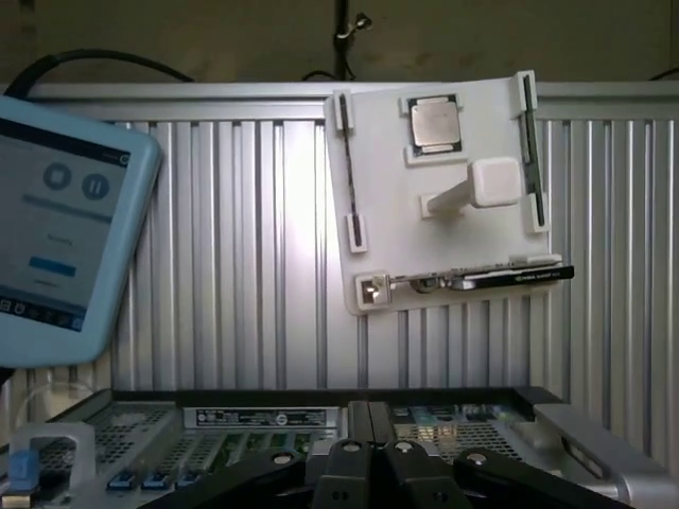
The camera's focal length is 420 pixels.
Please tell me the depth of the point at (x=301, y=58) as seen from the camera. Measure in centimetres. about 123.4 centimetres
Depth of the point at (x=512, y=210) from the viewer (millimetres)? about 388 millimetres
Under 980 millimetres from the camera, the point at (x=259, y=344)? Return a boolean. true
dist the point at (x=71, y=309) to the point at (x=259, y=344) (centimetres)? about 16.7 centimetres
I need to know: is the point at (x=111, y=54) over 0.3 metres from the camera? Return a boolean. true
